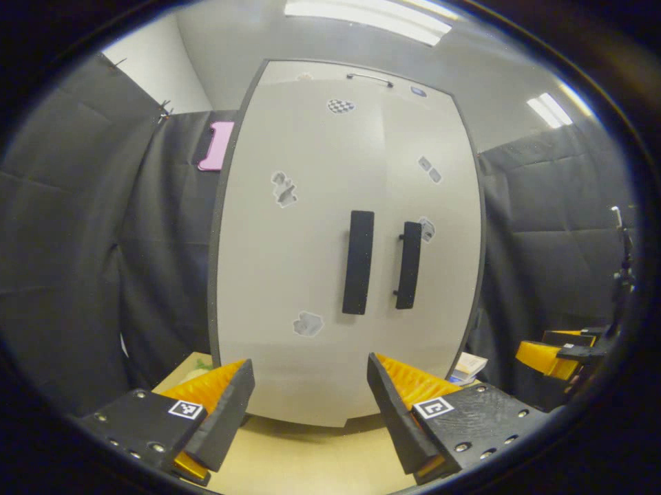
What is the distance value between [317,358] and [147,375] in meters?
1.195

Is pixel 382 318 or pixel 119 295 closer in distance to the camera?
pixel 382 318

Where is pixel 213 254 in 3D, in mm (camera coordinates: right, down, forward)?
(-195, 14, 331)

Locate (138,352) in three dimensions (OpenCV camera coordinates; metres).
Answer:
(-0.988, 0.640, 0.685)

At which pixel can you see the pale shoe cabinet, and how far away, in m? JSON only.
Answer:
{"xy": [290, 289], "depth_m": 0.346}

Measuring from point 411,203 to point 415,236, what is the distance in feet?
0.250

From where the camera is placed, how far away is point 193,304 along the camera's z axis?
2.695 feet

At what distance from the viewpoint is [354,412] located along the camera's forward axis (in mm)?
371

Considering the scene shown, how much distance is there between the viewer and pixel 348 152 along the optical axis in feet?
1.175

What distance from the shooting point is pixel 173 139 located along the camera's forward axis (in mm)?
819

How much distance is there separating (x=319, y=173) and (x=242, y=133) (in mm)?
174

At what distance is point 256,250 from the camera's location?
337 mm

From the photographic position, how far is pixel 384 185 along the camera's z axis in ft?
1.214

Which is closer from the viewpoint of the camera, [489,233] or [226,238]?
[226,238]

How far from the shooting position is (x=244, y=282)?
1.099 ft

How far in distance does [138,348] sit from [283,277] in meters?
1.114

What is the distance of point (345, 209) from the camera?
1.171 ft

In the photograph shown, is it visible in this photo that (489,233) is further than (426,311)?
Yes
